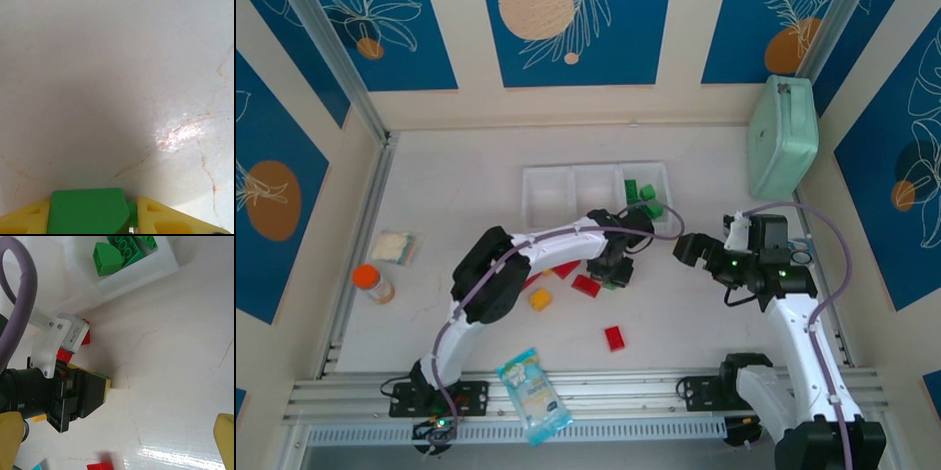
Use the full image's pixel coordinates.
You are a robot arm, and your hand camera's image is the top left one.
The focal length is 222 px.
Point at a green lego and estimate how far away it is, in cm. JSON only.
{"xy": [86, 219], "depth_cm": 7.4}
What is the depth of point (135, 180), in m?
0.09
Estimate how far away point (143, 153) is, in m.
0.09
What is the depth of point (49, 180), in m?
0.09
